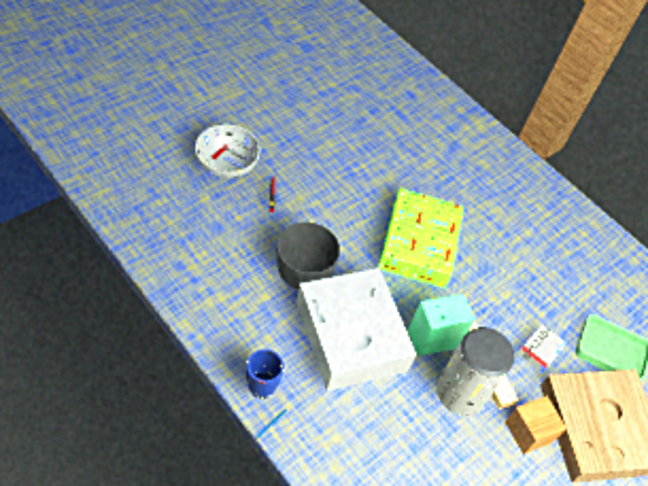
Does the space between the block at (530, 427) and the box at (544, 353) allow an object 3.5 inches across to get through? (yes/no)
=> no
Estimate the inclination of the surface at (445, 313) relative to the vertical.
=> 89 degrees
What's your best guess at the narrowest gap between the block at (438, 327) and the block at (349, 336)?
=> 0.9 inches
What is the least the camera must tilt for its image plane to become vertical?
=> 53 degrees
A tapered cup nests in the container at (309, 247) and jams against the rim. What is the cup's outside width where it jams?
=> 3.3 inches
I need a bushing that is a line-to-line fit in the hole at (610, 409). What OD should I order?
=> 1.3 inches
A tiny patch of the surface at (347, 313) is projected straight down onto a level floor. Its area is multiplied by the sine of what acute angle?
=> 88 degrees
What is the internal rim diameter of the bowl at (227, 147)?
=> 3.7 inches
